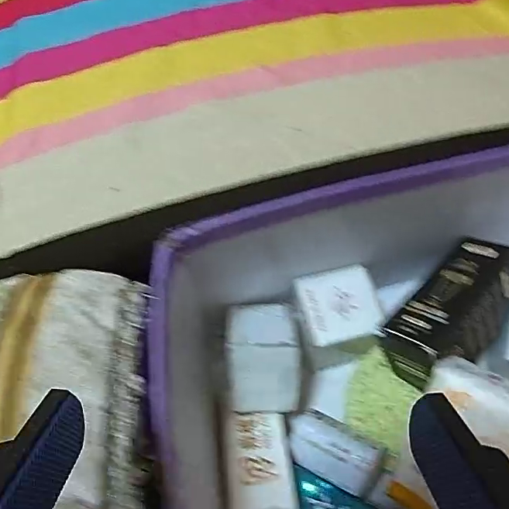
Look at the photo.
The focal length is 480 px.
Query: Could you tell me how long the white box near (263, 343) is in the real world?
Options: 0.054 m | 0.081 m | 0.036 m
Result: 0.054 m
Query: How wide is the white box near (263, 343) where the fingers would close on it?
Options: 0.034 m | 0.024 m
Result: 0.034 m
